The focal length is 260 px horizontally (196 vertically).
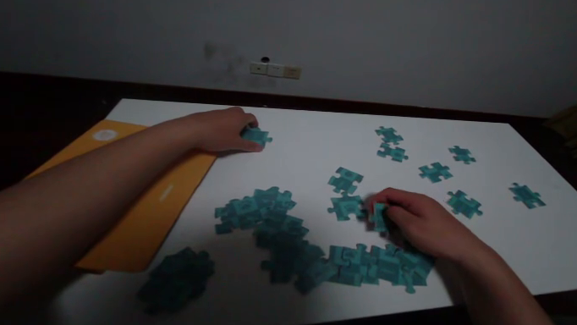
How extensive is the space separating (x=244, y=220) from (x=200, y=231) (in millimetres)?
54

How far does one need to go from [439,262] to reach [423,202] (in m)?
0.118

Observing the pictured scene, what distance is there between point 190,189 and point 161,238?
81mm

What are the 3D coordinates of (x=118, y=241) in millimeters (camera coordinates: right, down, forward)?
(-178, 109, 337)

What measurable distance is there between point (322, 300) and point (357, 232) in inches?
4.33

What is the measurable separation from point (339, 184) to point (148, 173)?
0.264 m

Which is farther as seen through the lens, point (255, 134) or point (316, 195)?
point (255, 134)

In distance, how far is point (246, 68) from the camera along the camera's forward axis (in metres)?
1.294

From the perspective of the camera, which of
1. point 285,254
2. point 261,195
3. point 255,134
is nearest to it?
point 285,254

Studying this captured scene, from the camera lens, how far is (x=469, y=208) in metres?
0.415

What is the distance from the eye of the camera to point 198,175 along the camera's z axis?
410 mm

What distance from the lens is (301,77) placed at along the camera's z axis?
1340mm

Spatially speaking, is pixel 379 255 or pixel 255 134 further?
pixel 255 134

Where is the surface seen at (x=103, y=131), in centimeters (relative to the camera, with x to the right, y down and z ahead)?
(-24.9, -6.0, 40.5)

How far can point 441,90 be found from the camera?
4.953 feet

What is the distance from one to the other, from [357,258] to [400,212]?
3.90 inches

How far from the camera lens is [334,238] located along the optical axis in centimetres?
37.3

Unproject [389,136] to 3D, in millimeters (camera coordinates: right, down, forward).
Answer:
(212, -69, 515)

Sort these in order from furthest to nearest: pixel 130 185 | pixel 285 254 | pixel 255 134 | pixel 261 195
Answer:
1. pixel 255 134
2. pixel 261 195
3. pixel 285 254
4. pixel 130 185

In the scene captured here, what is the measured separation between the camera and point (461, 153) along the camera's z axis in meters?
0.503

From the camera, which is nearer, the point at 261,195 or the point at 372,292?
the point at 372,292

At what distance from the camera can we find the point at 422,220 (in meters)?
0.302

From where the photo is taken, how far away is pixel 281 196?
1.342ft
